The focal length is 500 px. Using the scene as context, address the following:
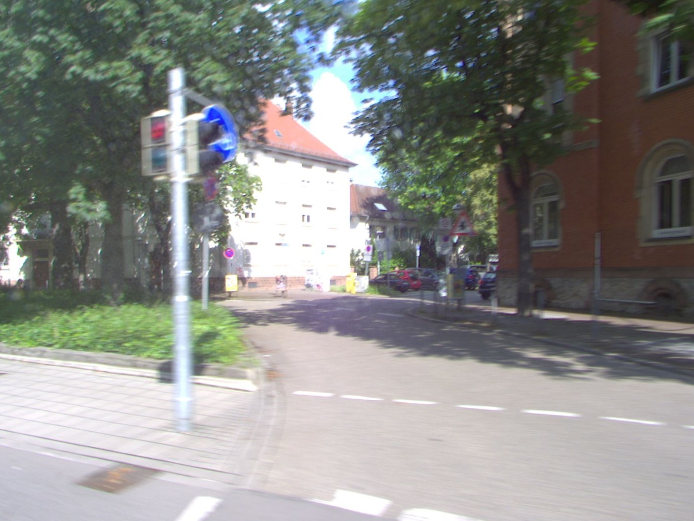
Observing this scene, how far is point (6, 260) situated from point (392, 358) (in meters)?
40.4

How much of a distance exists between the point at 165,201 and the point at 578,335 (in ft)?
83.0

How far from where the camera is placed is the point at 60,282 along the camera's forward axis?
17.9m

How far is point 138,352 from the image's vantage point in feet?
25.5

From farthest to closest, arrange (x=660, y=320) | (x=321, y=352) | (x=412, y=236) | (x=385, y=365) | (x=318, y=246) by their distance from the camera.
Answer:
1. (x=412, y=236)
2. (x=318, y=246)
3. (x=660, y=320)
4. (x=321, y=352)
5. (x=385, y=365)

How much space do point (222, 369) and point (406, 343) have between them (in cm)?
474

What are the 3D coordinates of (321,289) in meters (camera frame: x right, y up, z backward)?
(-1.86, -1.97, -34.82)

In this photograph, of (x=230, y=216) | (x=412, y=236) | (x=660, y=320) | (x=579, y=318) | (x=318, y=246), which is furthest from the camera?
(x=412, y=236)

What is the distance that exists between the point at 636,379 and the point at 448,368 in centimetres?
255

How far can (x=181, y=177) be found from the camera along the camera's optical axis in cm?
496

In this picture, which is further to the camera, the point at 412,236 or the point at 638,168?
the point at 412,236

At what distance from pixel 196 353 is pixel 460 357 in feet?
14.8

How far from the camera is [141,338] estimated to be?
793 cm

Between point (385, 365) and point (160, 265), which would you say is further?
point (160, 265)

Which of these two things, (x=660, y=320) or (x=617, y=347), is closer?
(x=617, y=347)

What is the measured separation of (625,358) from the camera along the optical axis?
8714mm

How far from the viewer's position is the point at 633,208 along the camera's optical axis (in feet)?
51.4

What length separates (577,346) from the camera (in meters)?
9.95

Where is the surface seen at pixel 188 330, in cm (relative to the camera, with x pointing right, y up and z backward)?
(-160, -68, -492)

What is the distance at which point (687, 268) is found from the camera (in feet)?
46.0

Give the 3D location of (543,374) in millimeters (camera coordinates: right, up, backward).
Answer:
(2845, -1596, -7418)

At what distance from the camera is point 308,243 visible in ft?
131

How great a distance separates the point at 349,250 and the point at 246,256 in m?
10.6
